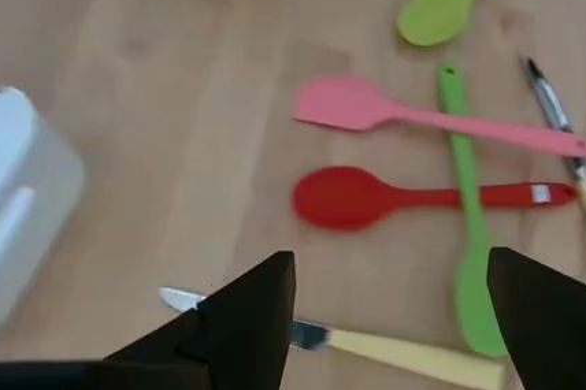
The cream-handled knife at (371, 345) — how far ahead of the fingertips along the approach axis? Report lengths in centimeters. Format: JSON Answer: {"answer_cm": 12.1}
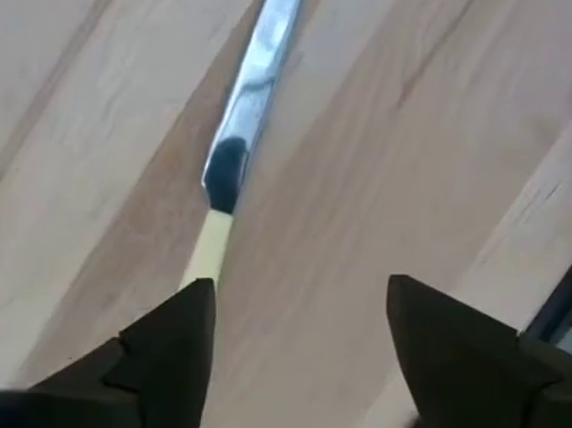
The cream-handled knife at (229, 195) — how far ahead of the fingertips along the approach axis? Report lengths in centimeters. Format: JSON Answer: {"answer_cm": 7.5}
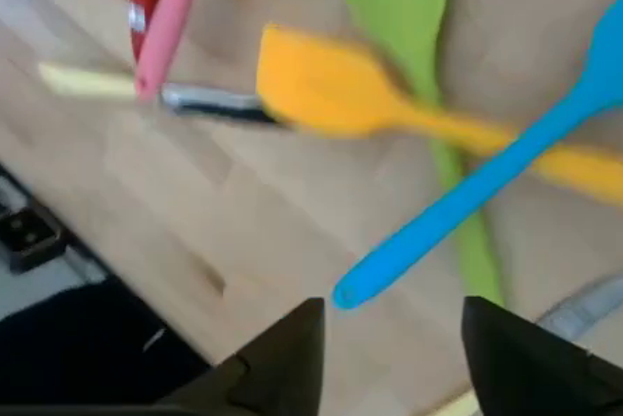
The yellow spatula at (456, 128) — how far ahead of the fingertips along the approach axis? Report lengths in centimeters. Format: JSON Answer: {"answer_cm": 9.9}
